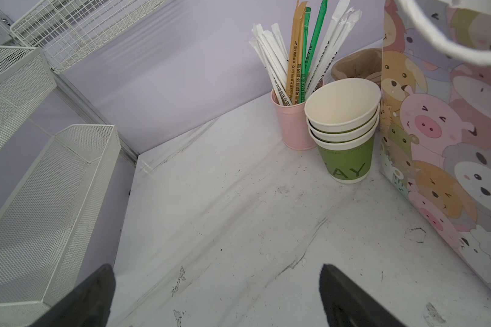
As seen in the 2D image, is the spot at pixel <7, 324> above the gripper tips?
no
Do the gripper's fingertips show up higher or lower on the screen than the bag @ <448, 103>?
lower
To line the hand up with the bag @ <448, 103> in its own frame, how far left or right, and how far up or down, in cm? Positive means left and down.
[-19.0, -5.2]
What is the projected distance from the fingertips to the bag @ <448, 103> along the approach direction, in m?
0.105
